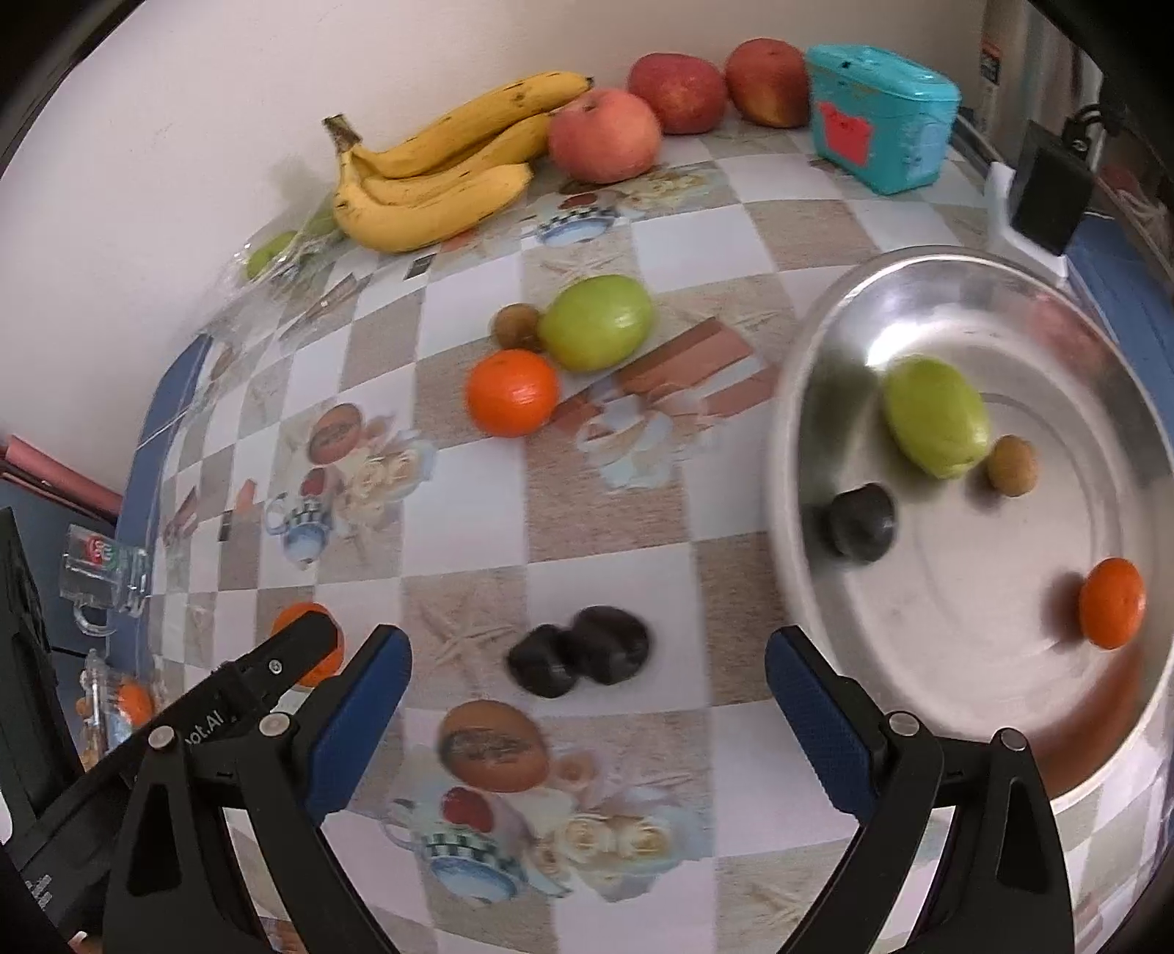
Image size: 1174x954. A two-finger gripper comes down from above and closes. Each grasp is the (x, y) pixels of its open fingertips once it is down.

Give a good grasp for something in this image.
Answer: [[564, 589], [598, 718]]

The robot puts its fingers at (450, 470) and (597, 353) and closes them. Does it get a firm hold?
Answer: No

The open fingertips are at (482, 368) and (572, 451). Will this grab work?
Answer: Yes

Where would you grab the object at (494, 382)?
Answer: [[445, 418], [614, 405]]

